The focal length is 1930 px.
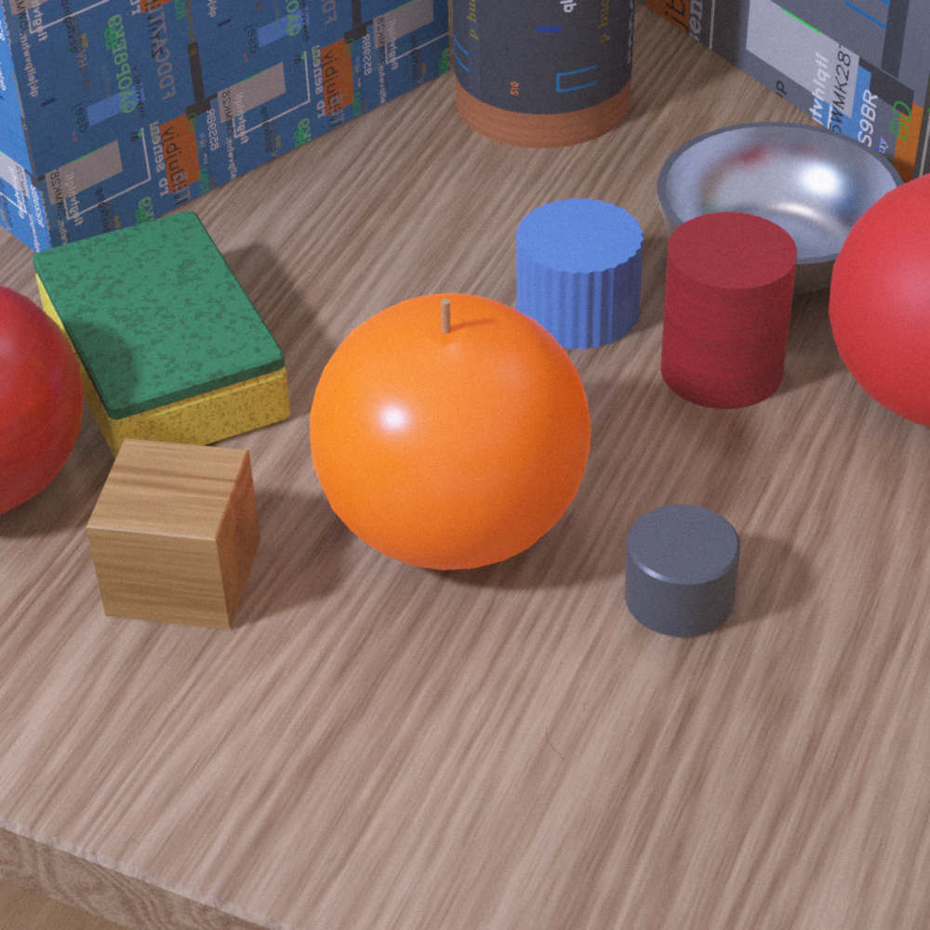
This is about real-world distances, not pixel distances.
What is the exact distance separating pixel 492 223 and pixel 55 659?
0.241m

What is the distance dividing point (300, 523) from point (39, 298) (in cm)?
14.9

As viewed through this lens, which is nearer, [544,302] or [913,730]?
[913,730]

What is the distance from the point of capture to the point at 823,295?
65.7 centimetres

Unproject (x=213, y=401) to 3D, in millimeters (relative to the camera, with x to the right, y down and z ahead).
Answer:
(-78, -20, 596)

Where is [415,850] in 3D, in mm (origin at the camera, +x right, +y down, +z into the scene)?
(-13, 99, 493)

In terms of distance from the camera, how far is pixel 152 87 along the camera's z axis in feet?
2.187

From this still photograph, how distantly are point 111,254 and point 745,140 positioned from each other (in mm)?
227

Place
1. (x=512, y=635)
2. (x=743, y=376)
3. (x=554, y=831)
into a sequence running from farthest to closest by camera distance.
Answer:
1. (x=743, y=376)
2. (x=512, y=635)
3. (x=554, y=831)

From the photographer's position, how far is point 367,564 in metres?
0.568

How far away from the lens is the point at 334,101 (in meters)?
0.732

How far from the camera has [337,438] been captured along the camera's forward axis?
0.529 metres

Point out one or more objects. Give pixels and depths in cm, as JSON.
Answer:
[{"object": "sponge", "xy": [164, 335], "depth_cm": 60.6}]

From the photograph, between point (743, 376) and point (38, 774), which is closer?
point (38, 774)

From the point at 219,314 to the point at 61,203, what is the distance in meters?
0.090

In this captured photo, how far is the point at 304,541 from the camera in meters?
0.576

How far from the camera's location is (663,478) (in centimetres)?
59.2

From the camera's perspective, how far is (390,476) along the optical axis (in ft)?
1.706
